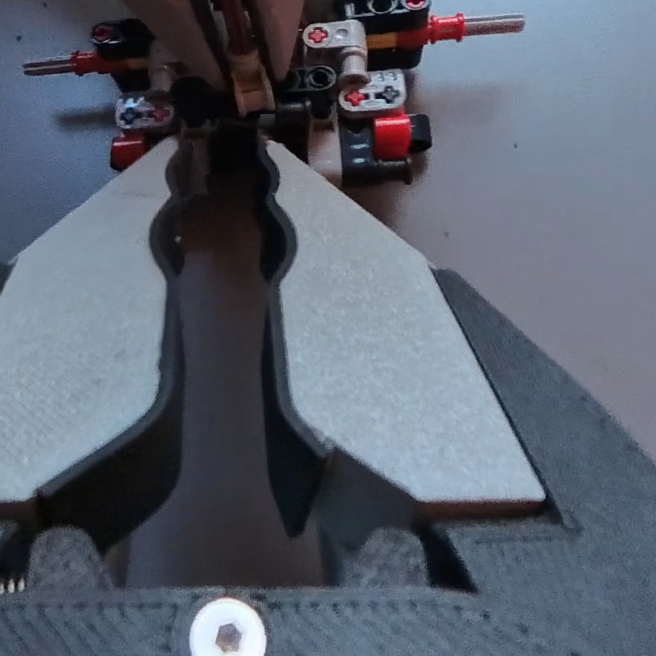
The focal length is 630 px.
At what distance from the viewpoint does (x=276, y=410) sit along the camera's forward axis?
0.257 ft

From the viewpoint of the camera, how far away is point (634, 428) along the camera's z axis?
0.515 feet

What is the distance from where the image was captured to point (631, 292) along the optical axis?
0.532 ft

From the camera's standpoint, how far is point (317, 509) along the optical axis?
0.079 metres

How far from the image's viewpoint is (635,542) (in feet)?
0.235

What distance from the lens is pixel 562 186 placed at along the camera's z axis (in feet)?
0.548

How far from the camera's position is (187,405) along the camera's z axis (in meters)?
0.158

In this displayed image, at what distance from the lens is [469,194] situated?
16.7cm
